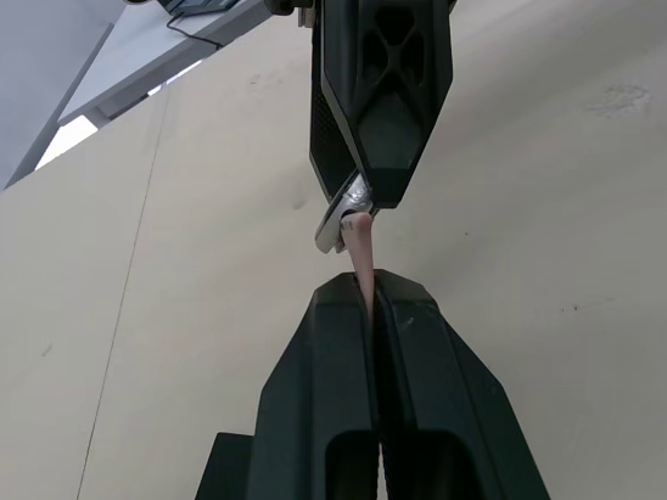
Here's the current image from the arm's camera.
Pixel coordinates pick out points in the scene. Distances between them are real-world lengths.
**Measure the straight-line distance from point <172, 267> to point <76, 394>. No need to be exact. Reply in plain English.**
Straight line: 4 in.

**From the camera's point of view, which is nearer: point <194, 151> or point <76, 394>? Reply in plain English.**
Point <76, 394>.

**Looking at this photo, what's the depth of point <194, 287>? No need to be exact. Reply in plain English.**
The camera is 12 in from point <194, 287>.

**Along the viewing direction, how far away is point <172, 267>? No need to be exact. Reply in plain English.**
It's about 13 in away.

